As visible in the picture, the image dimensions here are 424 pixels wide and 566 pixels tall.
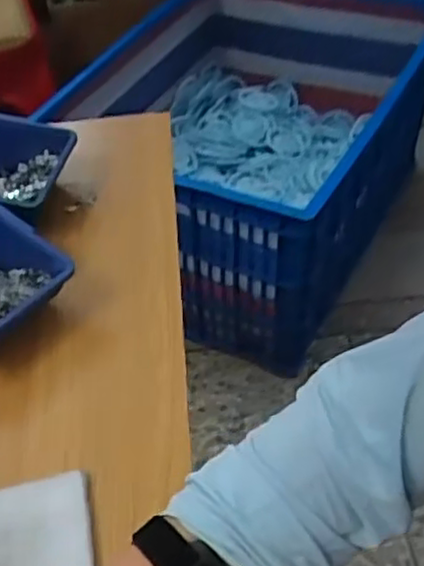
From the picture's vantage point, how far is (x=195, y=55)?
1691mm

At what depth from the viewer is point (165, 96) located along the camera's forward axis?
167.4 centimetres

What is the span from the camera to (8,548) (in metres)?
0.43

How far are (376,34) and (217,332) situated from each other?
739 mm

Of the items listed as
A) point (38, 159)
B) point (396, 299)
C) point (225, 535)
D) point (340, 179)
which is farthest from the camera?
point (396, 299)

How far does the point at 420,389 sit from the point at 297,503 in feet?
0.28

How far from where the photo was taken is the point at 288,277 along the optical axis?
4.122 ft

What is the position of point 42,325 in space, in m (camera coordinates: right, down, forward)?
(-0.141, 0.035, 0.579)

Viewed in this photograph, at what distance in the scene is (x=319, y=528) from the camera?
36.6 cm

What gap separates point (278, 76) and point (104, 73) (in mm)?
469

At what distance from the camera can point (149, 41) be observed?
156.2cm

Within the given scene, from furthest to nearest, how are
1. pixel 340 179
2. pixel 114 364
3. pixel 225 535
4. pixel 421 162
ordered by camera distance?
1. pixel 421 162
2. pixel 340 179
3. pixel 114 364
4. pixel 225 535

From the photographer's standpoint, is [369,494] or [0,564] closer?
[369,494]

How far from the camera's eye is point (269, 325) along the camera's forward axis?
1286 mm

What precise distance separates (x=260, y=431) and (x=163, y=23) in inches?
54.03

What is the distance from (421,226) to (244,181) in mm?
415

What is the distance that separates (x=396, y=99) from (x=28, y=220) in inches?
38.28

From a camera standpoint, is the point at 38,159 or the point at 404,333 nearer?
the point at 404,333

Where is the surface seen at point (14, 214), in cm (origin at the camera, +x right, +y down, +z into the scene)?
(-16.7, -5.8, 59.2)

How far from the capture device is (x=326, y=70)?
5.301 feet

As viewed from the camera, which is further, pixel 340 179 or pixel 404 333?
pixel 340 179

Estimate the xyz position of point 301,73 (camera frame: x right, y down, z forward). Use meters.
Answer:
(0.196, -0.466, 1.669)

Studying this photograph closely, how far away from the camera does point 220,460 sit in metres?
0.38
